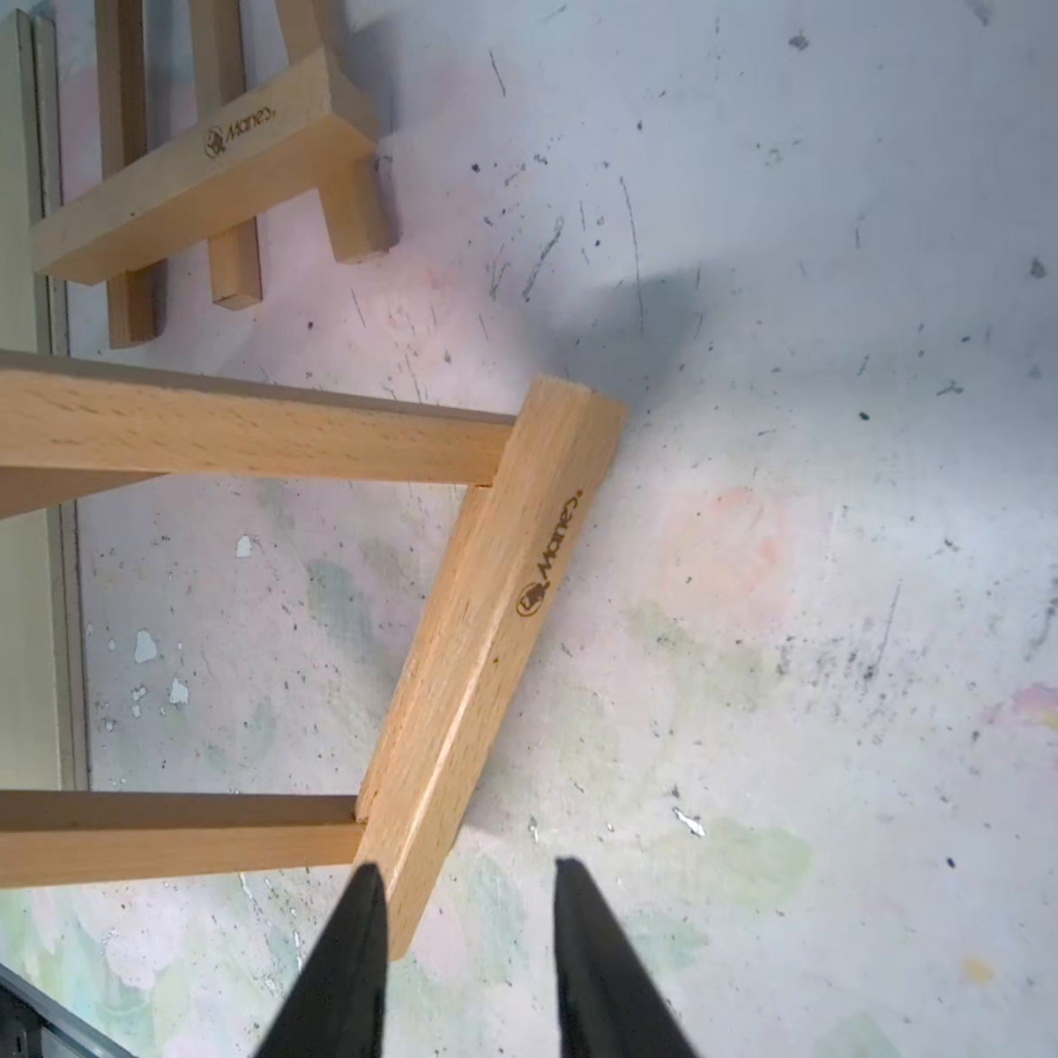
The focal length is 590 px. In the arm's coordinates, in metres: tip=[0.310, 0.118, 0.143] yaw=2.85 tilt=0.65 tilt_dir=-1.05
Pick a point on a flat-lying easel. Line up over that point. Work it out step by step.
Flat-lying easel: pixel (2, 431)
Going straight down, the gripper lands at: (639, 690)
Error right in the picture ≈ -0.090 m
Error up in the picture ≈ 0.071 m
Picture right, in the arm's axes = (cos(yaw), sin(yaw)) = (cos(2.85), sin(2.85)) = (-0.958, 0.287)
Picture up, in the arm's axes = (-sin(yaw), cos(yaw)) = (-0.287, -0.958)
Move = error right * picture right + error up * picture up = -0.090 * (-0.958, 0.287) + 0.071 * (-0.287, -0.958) = (0.066, -0.094) m
Goal = tip + move = (0.310, 0.118) + (0.066, -0.094) = (0.376, 0.024) m
Distance to move = sqrt(0.066^2 + (-0.094)^2) = 0.115 m
Lined up before the move (within 0.02 m)? 0.115 >= 0.02, so no
